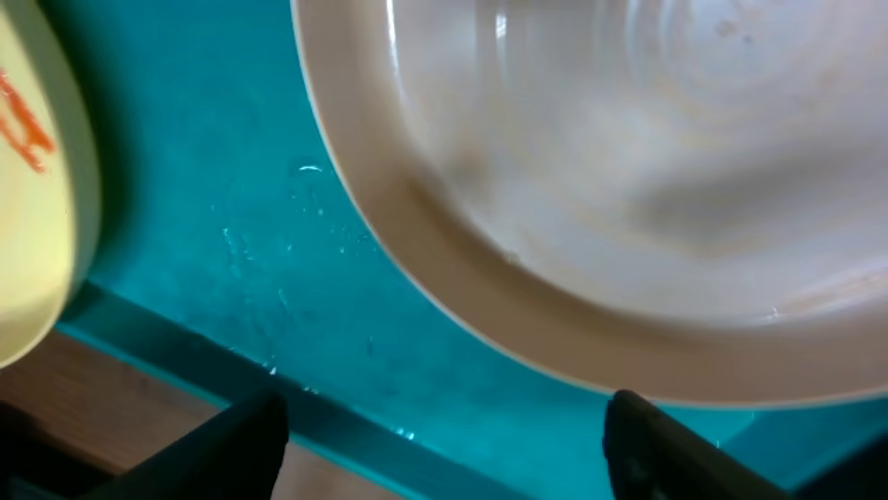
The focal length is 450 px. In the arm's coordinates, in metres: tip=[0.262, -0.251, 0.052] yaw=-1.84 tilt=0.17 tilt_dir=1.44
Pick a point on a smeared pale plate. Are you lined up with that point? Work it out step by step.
Smeared pale plate: pixel (38, 284)
Going straight down, the gripper lands at: (467, 305)
Offset right in the image ≈ -0.167 m
Offset up in the image ≈ -0.017 m (measured in the arm's xy plane; from this camera angle, the point appears above the landing spot)
Image right, in the arm's axes = (cos(yaw), sin(yaw)) = (cos(-1.84), sin(-1.84)) = (-0.266, -0.964)
Image up, in the arm's axes = (-sin(yaw), cos(yaw)) = (0.964, -0.266)
Move = offset right × image right + offset up × image up = -0.167 × (-0.266, -0.964) + (-0.017) × (0.964, -0.266) = (0.028, 0.166) m
Target = tip + move = (0.262, -0.251) + (0.028, 0.166) = (0.290, -0.085) m
Length of the move = √(0.028² + 0.166²) = 0.168 m
Lined up (within 0.02 m)? 0.168 ≥ 0.02, so no
